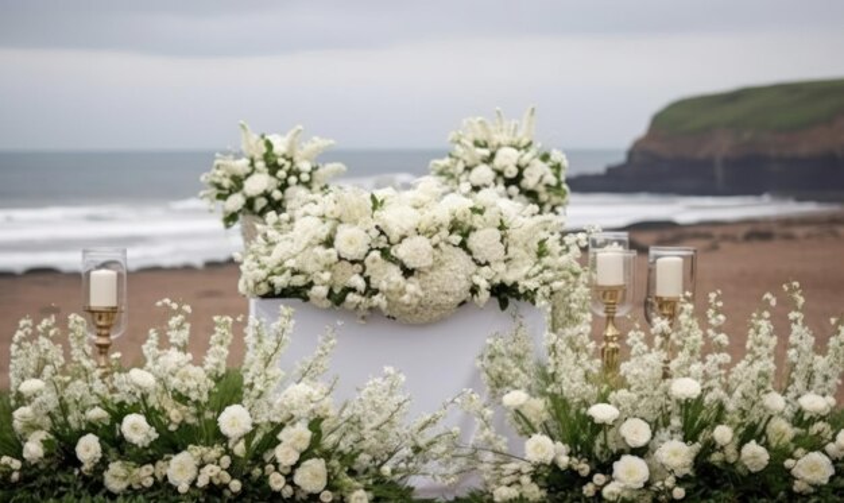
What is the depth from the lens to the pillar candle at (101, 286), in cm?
568.0
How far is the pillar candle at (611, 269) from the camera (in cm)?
590.2
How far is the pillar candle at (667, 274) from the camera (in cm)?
589.1
